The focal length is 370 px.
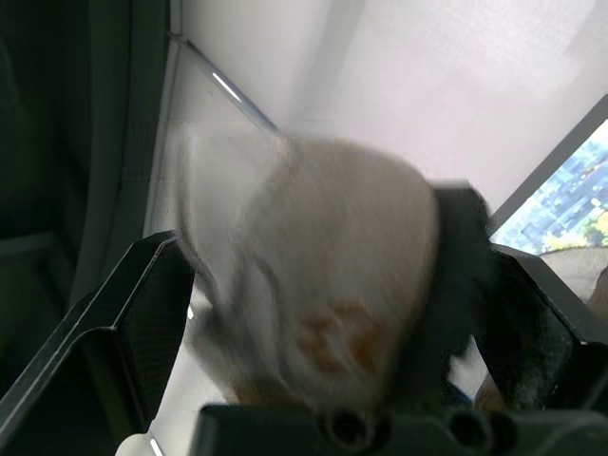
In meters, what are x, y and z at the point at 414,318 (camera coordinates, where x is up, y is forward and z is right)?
(-0.016, 0.066, 0.020)

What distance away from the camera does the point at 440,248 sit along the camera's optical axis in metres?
0.068

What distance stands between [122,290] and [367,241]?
0.045 m

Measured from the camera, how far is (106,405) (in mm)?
64

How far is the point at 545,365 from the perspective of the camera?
6.6 centimetres

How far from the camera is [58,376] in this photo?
0.181ft

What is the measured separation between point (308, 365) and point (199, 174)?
1.65 inches

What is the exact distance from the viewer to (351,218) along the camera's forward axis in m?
0.067

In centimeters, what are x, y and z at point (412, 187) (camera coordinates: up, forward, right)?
(0.8, 7.1, 2.1)

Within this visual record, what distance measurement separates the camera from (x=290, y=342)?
66 mm

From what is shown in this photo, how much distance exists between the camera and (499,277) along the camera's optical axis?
0.080 meters

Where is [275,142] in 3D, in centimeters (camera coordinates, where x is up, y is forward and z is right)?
(1.7, 7.1, -0.5)

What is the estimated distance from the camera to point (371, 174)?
0.231 ft

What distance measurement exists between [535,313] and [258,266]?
0.053 m

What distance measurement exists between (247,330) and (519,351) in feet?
0.175

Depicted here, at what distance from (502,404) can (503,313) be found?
1.8cm

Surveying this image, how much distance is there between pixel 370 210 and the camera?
0.068 metres
